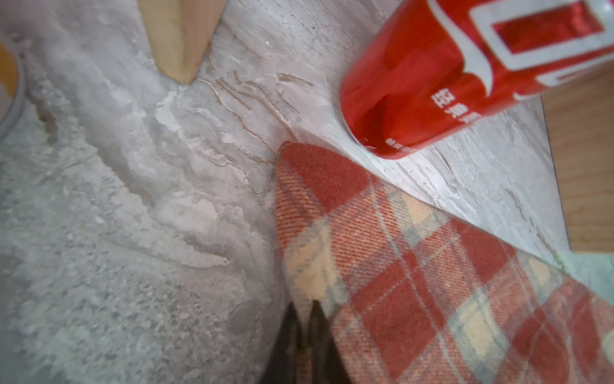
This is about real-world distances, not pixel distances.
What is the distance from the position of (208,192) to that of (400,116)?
0.098 meters

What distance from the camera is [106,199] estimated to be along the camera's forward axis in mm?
85

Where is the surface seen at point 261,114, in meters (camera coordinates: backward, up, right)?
(-0.120, 0.038, -0.024)

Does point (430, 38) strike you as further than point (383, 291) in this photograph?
No

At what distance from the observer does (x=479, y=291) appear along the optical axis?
15.0 centimetres

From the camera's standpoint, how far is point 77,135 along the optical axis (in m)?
0.086

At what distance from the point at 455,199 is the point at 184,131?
0.628 feet

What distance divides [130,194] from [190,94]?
51 millimetres

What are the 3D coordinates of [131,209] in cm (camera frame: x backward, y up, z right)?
(-8.7, -0.8, -7.0)

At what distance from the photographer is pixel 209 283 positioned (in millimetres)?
92

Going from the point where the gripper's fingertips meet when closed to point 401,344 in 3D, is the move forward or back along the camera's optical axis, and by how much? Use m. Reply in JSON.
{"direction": "forward", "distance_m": 0.020}

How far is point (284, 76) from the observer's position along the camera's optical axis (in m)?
0.131

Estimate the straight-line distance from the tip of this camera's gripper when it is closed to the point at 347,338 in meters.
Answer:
0.029

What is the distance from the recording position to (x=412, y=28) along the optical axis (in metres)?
0.086

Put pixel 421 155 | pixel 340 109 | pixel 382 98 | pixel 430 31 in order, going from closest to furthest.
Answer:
pixel 430 31
pixel 382 98
pixel 340 109
pixel 421 155

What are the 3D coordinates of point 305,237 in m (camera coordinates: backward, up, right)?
(-0.107, -0.023, 0.000)

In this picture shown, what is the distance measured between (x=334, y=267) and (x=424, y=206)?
3.25 inches

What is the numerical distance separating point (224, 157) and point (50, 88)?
69 millimetres

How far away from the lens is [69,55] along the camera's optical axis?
0.091 metres

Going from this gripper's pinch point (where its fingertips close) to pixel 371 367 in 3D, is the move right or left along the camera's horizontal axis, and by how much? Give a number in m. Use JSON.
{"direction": "right", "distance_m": 0.033}

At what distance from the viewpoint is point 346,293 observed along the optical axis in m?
0.111

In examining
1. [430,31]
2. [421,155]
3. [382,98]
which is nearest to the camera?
[430,31]

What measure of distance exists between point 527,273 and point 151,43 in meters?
0.286

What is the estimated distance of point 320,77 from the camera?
14.3 cm

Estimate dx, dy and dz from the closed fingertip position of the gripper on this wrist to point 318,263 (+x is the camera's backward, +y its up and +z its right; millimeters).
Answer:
(-13, 15, 7)

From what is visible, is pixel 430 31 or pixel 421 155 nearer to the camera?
pixel 430 31

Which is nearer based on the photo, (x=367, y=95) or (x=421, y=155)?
(x=367, y=95)
